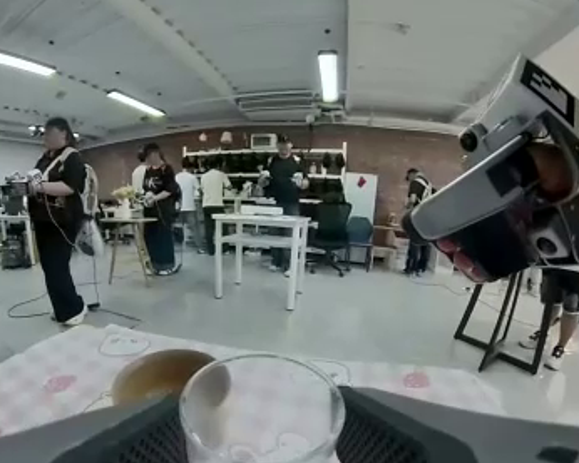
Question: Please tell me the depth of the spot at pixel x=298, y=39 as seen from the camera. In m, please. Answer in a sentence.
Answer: The camera is 2.60 m from the spot at pixel x=298, y=39.

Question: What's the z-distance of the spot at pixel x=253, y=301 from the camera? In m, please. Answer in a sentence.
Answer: It's about 2.22 m away.

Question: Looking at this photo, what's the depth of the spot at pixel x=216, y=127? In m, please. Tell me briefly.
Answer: 4.47 m, roughly.

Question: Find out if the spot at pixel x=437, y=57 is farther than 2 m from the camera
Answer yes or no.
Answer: Yes

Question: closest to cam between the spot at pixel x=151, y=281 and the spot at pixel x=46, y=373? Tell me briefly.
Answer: The spot at pixel x=46, y=373, it seems.

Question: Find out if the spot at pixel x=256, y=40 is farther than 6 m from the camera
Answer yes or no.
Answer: No

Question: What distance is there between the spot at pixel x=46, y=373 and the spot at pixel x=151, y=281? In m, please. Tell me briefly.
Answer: Around 2.60 m, point to point.

